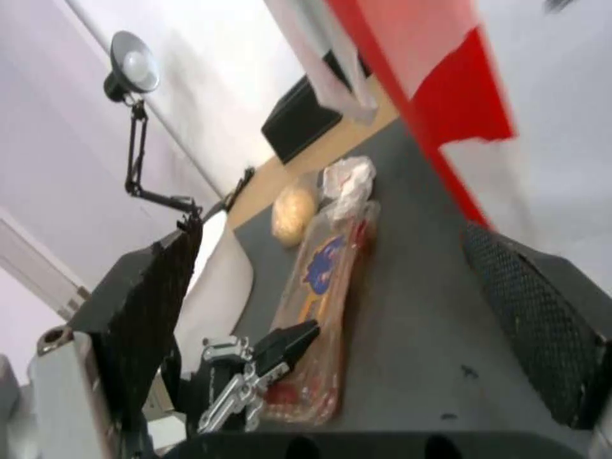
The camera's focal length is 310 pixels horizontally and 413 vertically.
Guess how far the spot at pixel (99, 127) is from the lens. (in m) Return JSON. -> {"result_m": 1.019}
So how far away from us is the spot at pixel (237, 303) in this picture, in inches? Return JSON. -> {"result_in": 19.2}
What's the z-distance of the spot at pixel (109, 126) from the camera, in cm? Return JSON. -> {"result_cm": 103.0}
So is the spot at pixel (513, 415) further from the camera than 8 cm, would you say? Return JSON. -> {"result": true}
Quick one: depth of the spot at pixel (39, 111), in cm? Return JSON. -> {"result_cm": 94.6}
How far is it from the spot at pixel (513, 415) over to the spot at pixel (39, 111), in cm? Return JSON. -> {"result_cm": 126.4}
